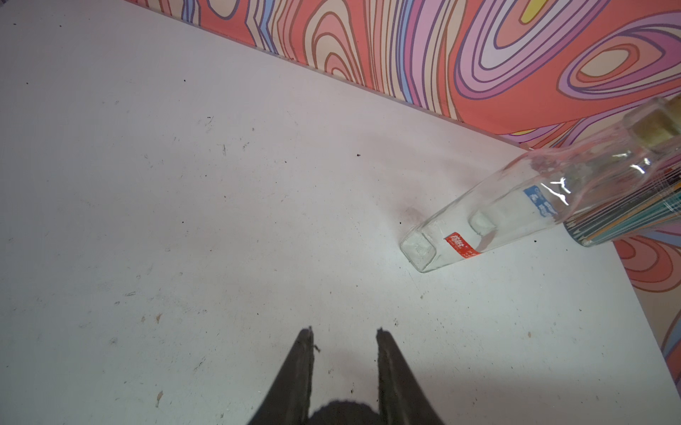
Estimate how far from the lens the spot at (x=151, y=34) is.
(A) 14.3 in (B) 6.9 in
A
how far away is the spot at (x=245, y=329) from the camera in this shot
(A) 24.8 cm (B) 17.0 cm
A
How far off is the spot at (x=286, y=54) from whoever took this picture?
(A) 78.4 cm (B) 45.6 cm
B
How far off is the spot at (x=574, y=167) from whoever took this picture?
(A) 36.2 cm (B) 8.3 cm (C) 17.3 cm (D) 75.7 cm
C
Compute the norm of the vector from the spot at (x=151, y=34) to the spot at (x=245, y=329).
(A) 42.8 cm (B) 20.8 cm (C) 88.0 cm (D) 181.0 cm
A
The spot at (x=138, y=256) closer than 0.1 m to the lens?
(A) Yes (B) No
B
